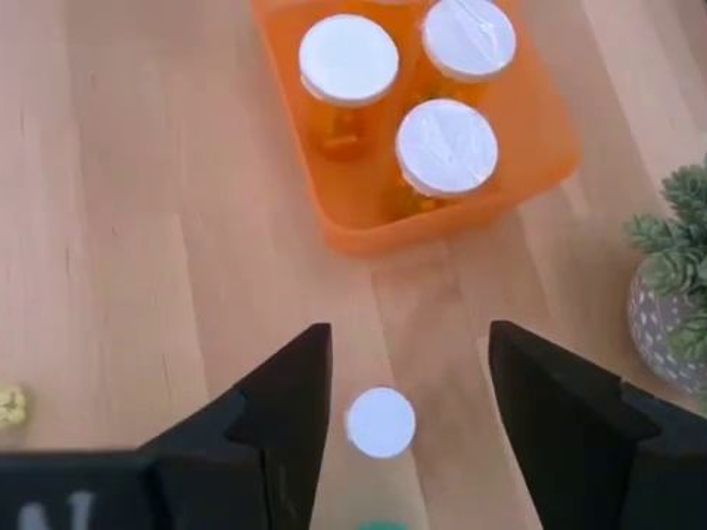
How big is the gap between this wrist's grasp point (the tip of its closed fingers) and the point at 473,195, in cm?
12.0

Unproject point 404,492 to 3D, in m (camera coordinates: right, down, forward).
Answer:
(0.025, 0.113, 0.236)

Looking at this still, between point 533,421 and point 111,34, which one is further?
point 111,34

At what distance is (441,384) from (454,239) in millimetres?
82

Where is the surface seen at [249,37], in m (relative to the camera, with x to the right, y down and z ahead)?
(-0.064, -0.141, 0.297)

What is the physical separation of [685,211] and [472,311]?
112mm

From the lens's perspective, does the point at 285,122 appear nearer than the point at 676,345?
No

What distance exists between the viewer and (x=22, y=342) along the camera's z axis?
0.24 meters

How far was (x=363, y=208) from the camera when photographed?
0.893ft

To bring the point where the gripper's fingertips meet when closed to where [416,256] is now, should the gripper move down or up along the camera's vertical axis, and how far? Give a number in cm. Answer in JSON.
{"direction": "up", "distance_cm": 2.3}

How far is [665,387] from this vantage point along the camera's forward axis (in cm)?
26.3

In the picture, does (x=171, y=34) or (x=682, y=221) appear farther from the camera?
(x=171, y=34)

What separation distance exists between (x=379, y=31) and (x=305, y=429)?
8.04 inches

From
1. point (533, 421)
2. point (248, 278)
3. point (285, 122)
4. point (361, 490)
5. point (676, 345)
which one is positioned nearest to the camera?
point (533, 421)

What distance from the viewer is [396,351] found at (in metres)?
0.25

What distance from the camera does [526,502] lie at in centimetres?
24.0

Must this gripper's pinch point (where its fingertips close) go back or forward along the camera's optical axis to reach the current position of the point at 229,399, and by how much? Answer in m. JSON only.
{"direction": "back", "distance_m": 0.038}

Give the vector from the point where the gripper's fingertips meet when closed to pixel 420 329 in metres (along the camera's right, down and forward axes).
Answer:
(0.022, 0.016, 0.150)

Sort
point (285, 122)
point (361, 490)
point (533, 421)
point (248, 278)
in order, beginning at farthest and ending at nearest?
point (285, 122)
point (248, 278)
point (361, 490)
point (533, 421)

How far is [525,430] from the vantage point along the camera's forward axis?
0.282 ft

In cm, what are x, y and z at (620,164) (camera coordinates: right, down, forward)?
(17.2, -6.5, 29.9)

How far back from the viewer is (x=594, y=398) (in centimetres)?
6.7

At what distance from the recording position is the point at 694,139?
0.31m

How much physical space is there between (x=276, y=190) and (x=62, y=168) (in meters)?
0.12

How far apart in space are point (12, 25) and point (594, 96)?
1.187 ft

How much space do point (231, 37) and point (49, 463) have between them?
30.7 centimetres

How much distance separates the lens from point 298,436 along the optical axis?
0.07 metres
